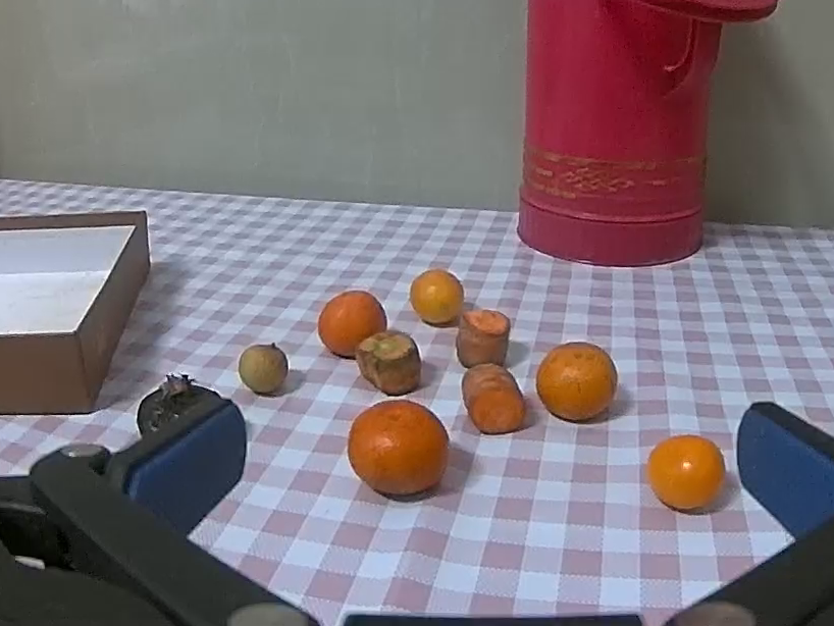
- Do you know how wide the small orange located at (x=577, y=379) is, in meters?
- approximately 0.039 m
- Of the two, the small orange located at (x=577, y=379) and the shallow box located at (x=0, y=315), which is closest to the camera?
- the small orange
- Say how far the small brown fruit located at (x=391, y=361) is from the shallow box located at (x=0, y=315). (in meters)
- approximately 0.289 m
